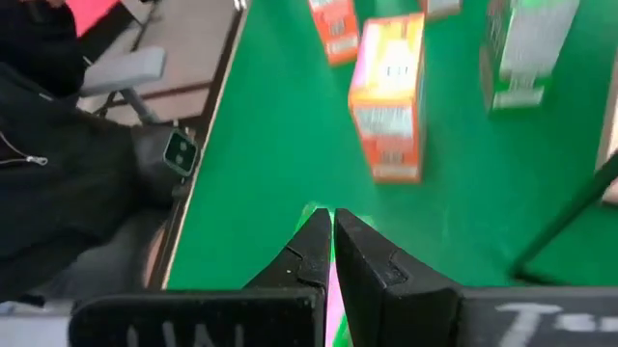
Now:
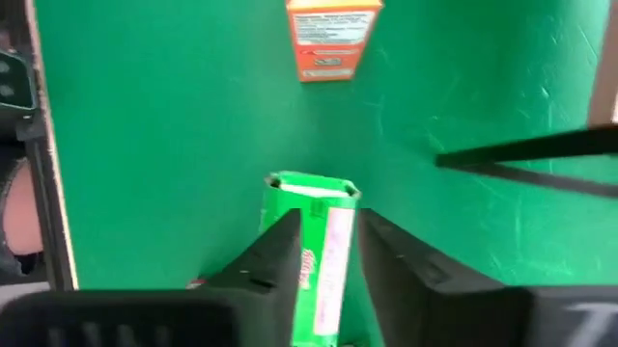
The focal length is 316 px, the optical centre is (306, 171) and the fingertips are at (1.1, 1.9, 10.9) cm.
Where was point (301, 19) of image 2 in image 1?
[360, 110]
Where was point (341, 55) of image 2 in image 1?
[399, 149]
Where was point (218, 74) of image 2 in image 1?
[312, 168]
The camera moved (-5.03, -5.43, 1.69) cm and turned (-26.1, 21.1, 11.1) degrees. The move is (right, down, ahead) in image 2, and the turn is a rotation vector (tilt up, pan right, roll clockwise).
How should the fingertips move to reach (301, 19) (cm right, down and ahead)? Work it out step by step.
Same point in image 1: (360, 110)
Lens distortion: small
With the camera's turn undone = (360, 110) rotated by (26.1, -21.1, -11.1) degrees = (206, -70)
Shift in x = 206 − 301 = -95 px
Pixels from centre = 206 − 306 = -100 px
Depth = (focal length × move right − pixels from centre × move ahead) ÷ shift = (316 × (-5.03) − (-100) × 1.69) ÷ (-95) = (-1589.48 − (-169)) ÷ (-95) = -1420.48 ÷ (-95) = 15.0 cm
Right of the camera = (x − centre x) × depth ÷ focal length = (301 − 306) × 15.0 ÷ 316 = -0.2 cm
Down from the camera = (y − centre y) × depth ÷ focal length = (19 − 171) × 15.0 ÷ 316 = -7.2 cm
From the fingertips = (right, down, depth) − fingertips = (-0.2, -7.2, 15.0) − (1.1, 1.9, 10.9) = (-1.3, -9.1, 4.1) cm
Would the fingertips close on that exact spot? no
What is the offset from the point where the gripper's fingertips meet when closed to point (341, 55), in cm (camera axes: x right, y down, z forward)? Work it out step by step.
Same point in image 1: (399, 149)
Lens distortion: small
With the camera's turn undone = (399, 149) rotated by (26.1, -21.1, -11.1) degrees = (261, -18)
Shift in x = 261 − 341 = -80 px
Pixels from centre = 261 − 306 = -45 px
Depth = (focal length × move right − pixels from centre × move ahead) ÷ shift = (316 × (-5.03) − (-45) × 1.69) ÷ (-80) = (-1589.48 − (-76.05)) ÷ (-80) = -1513.43 ÷ (-80) = 18.9 cm
Right of the camera = (x − centre x) × depth ÷ focal length = (341 − 306) × 18.9 ÷ 316 = 2.1 cm
Down from the camera = (y − centre y) × depth ÷ focal length = (55 − 171) × 18.9 ÷ 316 = -6.9 cm
From the fingertips = (right, down, depth) − fingertips = (2.1, -6.9, 18.9) − (1.1, 1.9, 10.9) = (1.0, -8.8, 8.0) cm
Would the fingertips close on that exact spot? no
